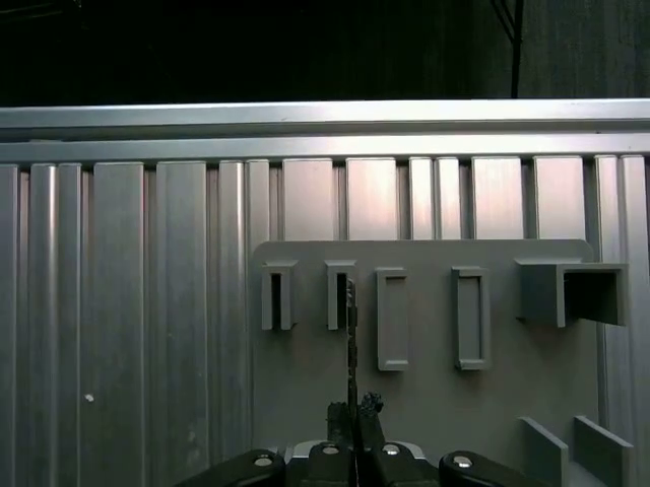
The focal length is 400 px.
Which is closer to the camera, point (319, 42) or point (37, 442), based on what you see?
point (37, 442)

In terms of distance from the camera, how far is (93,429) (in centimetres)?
24.5

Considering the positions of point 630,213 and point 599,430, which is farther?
point 630,213

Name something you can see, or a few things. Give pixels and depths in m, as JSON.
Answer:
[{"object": "ribbed aluminium table", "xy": [123, 305], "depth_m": 0.248}]

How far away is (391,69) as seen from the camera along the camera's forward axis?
3.495 feet

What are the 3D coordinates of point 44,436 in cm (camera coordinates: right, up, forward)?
(-17.2, -11.6, 24.5)

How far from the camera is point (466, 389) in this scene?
0.24 metres

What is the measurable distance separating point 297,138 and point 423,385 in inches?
6.67

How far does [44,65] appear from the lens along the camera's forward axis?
3.484 feet

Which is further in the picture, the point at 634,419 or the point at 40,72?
the point at 40,72

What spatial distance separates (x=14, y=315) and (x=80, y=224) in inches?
2.69

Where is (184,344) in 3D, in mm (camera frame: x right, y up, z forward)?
(-86, -59, 247)

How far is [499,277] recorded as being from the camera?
24.4cm

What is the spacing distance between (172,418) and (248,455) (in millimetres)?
154

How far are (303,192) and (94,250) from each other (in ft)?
0.44

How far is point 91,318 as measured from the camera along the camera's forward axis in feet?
0.81

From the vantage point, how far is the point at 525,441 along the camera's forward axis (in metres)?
0.23

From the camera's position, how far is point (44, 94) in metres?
1.06
